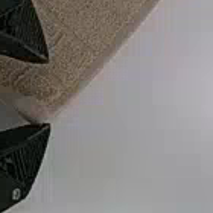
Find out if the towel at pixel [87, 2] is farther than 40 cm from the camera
Nope.
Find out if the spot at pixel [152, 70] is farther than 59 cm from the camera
Nope.
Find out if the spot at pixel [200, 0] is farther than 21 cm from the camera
Yep.
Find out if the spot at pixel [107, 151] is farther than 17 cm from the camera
Yep.
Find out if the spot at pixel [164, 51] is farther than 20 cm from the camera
Yep.
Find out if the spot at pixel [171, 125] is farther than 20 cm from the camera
Yep.
